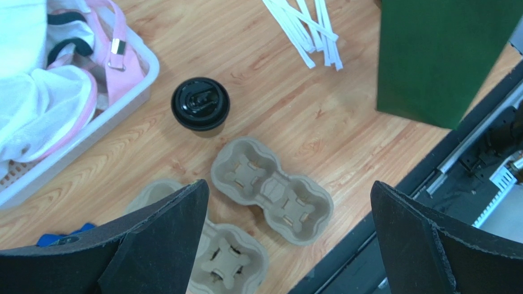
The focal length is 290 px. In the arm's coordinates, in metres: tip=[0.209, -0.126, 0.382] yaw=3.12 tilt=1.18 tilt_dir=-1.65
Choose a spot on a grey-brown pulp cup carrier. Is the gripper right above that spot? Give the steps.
Grey-brown pulp cup carrier: pixel (249, 178)
Spot straight below the gripper: (262, 225)
Error right in the picture ≈ -0.027 m
Error up in the picture ≈ 0.081 m
Picture right, in the arm's axes = (cos(yaw), sin(yaw)) = (cos(3.12), sin(3.12)) = (-1.000, 0.022)
Picture up, in the arm's axes = (-sin(yaw), cos(yaw)) = (-0.022, -1.000)
Move = error right × picture right + error up × picture up = -0.027 × (-1.000, 0.022) + 0.081 × (-0.022, -1.000) = (0.025, -0.082) m
New position = tip + move = (0.209, -0.126) + (0.025, -0.082) = (0.234, -0.208) m
Length of the move = √(0.025² + (-0.082)²) = 0.086 m
Lined up (within 0.02 m)? 0.086 ≥ 0.02, so no
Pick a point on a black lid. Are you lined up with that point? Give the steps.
Black lid: pixel (199, 100)
Spot straight below the gripper: (262, 225)
Error right in the picture ≈ -0.105 m
Error up in the picture ≈ 0.176 m
Picture right, in the arm's axes = (cos(yaw), sin(yaw)) = (cos(3.12), sin(3.12)) = (-1.000, 0.022)
Picture up, in the arm's axes = (-sin(yaw), cos(yaw)) = (-0.022, -1.000)
Move = error right × picture right + error up × picture up = -0.105 × (-1.000, 0.022) + 0.176 × (-0.022, -1.000) = (0.101, -0.178) m
New position = tip + move = (0.209, -0.126) + (0.101, -0.178) = (0.310, -0.304) m
Length of the move = √(0.101² + (-0.178)²) = 0.205 m
Lined up (within 0.02 m)? 0.205 ≥ 0.02, so no
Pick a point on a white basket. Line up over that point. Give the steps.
White basket: pixel (28, 176)
Spot straight below the gripper: (262, 225)
Error right in the picture ≈ -0.312 m
Error up in the picture ≈ 0.051 m
Picture right, in the arm's axes = (cos(yaw), sin(yaw)) = (cos(3.12), sin(3.12)) = (-1.000, 0.022)
Picture up, in the arm's axes = (-sin(yaw), cos(yaw)) = (-0.022, -1.000)
Move = error right × picture right + error up × picture up = -0.312 × (-1.000, 0.022) + 0.051 × (-0.022, -1.000) = (0.311, -0.058) m
New position = tip + move = (0.209, -0.126) + (0.311, -0.058) = (0.520, -0.184) m
Length of the move = √(0.311² + (-0.058)²) = 0.316 m
Lined up to begin with (within 0.02 m)? 0.316 ≥ 0.02, so no
